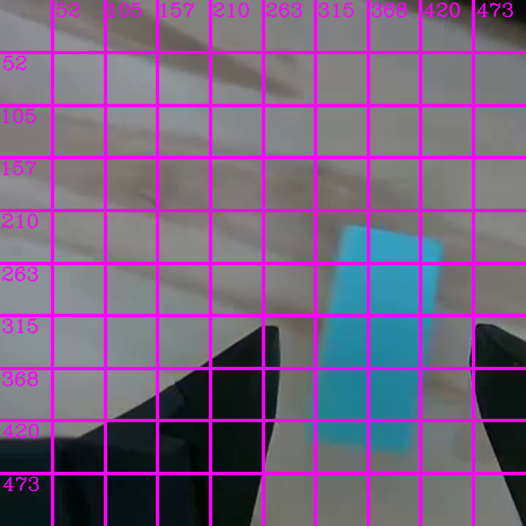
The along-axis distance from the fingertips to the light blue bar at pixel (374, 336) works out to 2.3 cm.
